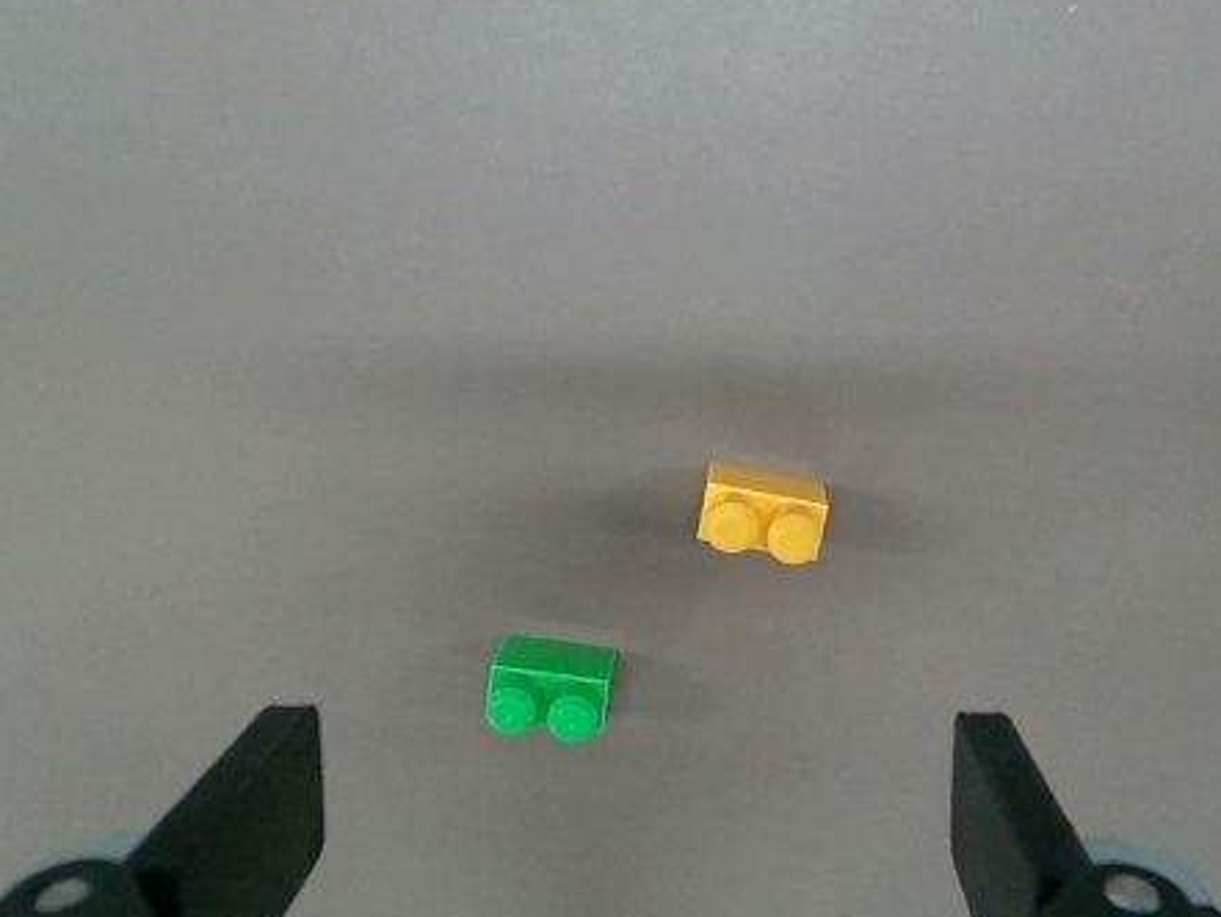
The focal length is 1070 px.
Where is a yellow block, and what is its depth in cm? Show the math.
Position in the image: (752, 509)
Edge pixels: (703, 503), (825, 526)
Apparent span = √((825 - 703)² + (526 - 503)²) = 124 px
Real span ≈ 6.2 cm
Distance from the camera = focal length · real span / apparent span = 1070 · 6.2 / 124 = 53.5 cm
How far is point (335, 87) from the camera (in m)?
0.542
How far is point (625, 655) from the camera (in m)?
0.595
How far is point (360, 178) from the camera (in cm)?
55.0
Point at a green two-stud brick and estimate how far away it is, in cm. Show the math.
Position in the image: (551, 683)
Edge pixels: (489, 680), (609, 697)
Apparent span = √((609 - 489)² + (697 - 680)²) = 121 px
Real span ≈ 6.3 cm
Distance from the camera = focal length · real span / apparent span = 1070 · 6.3 / 121 = 55.7 cm
